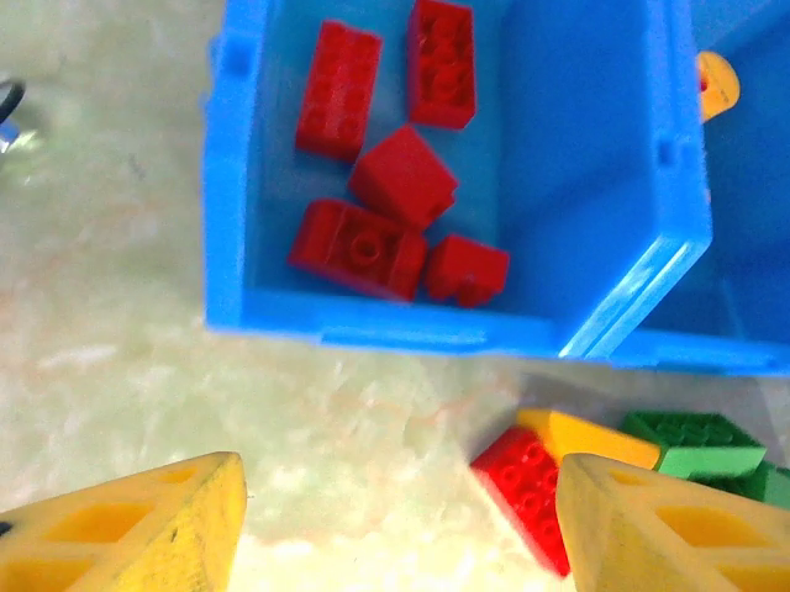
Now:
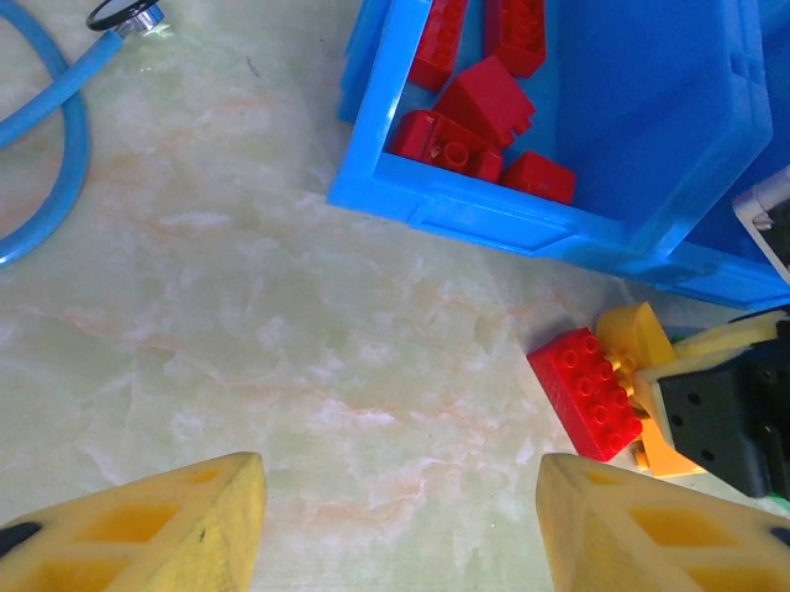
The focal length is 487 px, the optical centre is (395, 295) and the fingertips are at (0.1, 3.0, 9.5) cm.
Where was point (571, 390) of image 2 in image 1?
[515, 505]
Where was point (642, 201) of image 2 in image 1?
[574, 300]
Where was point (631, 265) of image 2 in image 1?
[575, 360]
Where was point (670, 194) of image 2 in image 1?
[603, 297]
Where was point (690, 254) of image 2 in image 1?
[642, 345]
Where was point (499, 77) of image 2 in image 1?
[411, 153]
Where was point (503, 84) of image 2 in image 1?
[415, 162]
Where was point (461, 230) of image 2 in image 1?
[370, 342]
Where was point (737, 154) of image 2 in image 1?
[669, 261]
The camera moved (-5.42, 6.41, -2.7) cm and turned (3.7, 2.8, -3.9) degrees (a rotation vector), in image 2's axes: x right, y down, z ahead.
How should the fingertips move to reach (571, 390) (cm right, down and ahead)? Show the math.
Match in image 1: (515, 505)
Lens distortion: small
Corrected for the turn = (515, 505) rotated by (-3.7, -2.8, 3.9) degrees = (477, 548)
Shift in y = 548 - 390 = 158 px
Pixels from centre = 548 - 295 = 253 px
Depth = (focal length * move down - pixels from centre * move ahead) / shift = (487 * 6.41 - 253 * (-2.7)) / 158 = (3121.67 - (-683.1)) / 158 = 3804.77 / 158 = 24.1 cm
Right of the camera = (x - centre x) * depth / focal length = (571 - 395) * 24.1 / 487 = 8.7 cm
Down from the camera = (y - centre y) * depth / focal length = (390 - 295) * 24.1 / 487 = 4.7 cm
Offset = (right, down, depth) - fingertips = (8.7, 4.7, 24.1) - (0.1, 3.0, 9.5) = (8.6, 1.7, 14.6) cm
Between the fingers? no
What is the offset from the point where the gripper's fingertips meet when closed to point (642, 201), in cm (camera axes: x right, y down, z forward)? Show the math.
Match in image 1: (574, 300)
Lens distortion: small
Corrected for the turn = (574, 300) rotated by (-3.7, -2.8, 3.9) degrees = (546, 342)
Shift in y = 342 - 201 = 141 px
Pixels from centre = 342 - 295 = 47 px
Depth = (focal length * move down - pixels from centre * move ahead) / shift = (487 * 6.41 - 47 * (-2.7)) / 141 = (3121.67 - (-126.9)) / 141 = 3248.57 / 141 = 23.0 cm
Right of the camera = (x - centre x) * depth / focal length = (642 - 395) * 23.0 / 487 = 11.7 cm
Down from the camera = (y - centre y) * depth / focal length = (201 - 295) * 23.0 / 487 = -4.4 cm
Offset = (right, down, depth) - fingertips = (11.7, -4.4, 23.0) - (0.1, 3.0, 9.5) = (11.6, -7.4, 13.5) cm
Between the fingers? no
